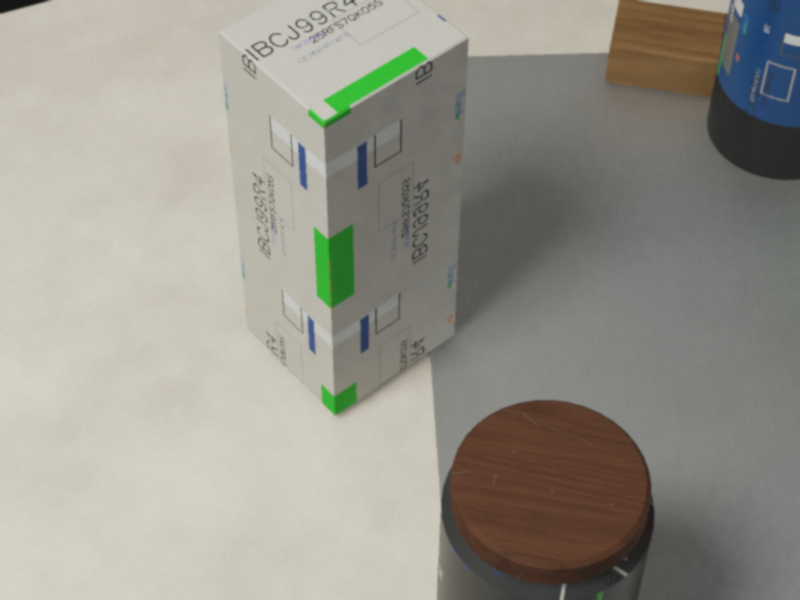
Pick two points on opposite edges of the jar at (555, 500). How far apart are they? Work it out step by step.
Actual span ≈ 8.1 cm
Opposite edges: (441, 500), (652, 500)
Span in the image = 652 - 441 = 211 px
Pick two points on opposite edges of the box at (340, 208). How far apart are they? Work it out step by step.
Actual span ≈ 10.0 cm
Opposite edges: (236, 208), (459, 208)
Span in the image = 459 - 236 = 223 px
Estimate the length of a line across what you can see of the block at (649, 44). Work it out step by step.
Actual span ≈ 5.8 cm
Opposite edges: (611, 39), (718, 55)
Span in the image = √((718 - 611)² + (55 - 39)²) = 108 px
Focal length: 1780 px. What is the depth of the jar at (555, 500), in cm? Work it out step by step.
Depth = focal length × actual span / span in the image = 1780 × 8.1 / 211 = 68.3 cm
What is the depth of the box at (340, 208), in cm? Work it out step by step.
Depth = focal length × actual span / span in the image = 1780 × 10.0 / 223 = 79.8 cm
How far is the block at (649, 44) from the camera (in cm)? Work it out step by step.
Depth = focal length × actual span / span in the image = 1780 × 5.8 / 108 = 95.6 cm
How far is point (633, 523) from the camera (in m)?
0.66
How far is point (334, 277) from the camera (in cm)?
76.4
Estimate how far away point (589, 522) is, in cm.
65.6
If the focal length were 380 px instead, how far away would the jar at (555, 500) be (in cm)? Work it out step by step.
Depth = focal length × actual span / span in the image = 380 × 8.1 / 211 = 14.6 cm
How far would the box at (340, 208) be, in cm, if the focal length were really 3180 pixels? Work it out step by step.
Depth = focal length × actual span / span in the image = 3180 × 10.0 / 223 = 142.6 cm
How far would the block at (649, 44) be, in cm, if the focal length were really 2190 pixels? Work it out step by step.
Depth = focal length × actual span / span in the image = 2190 × 5.8 / 108 = 117.6 cm
